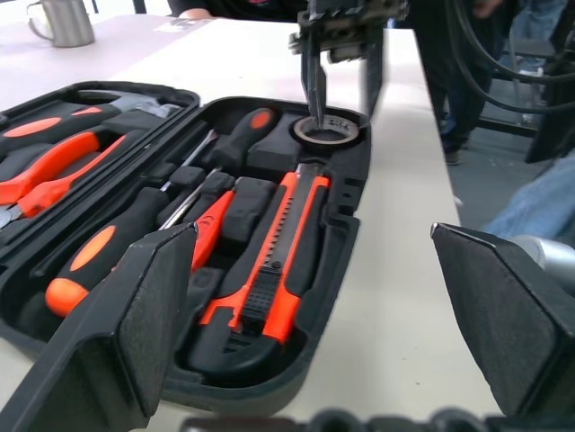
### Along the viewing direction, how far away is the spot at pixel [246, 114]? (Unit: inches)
Somewhere near 12.2 in.

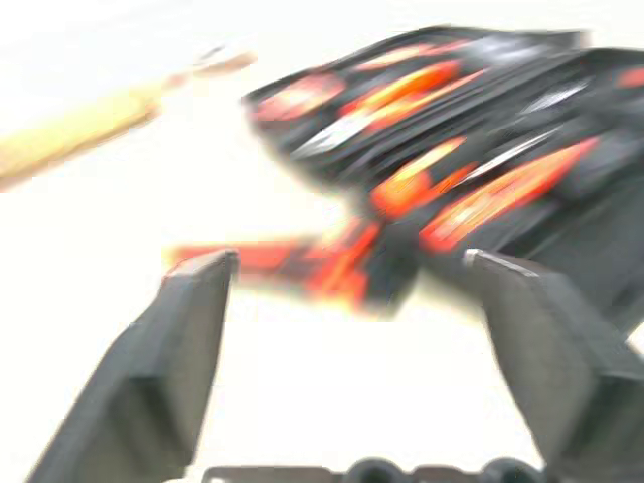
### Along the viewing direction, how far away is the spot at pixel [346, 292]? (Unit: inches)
Somewhere near 6.7 in.

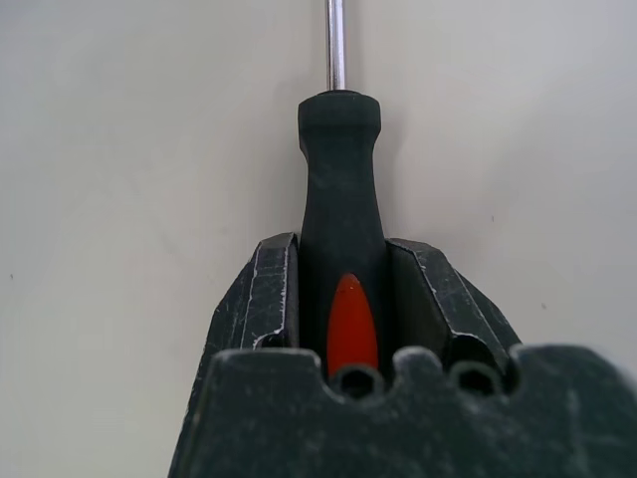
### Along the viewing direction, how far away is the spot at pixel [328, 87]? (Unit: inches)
Somewhere near 4.1 in.

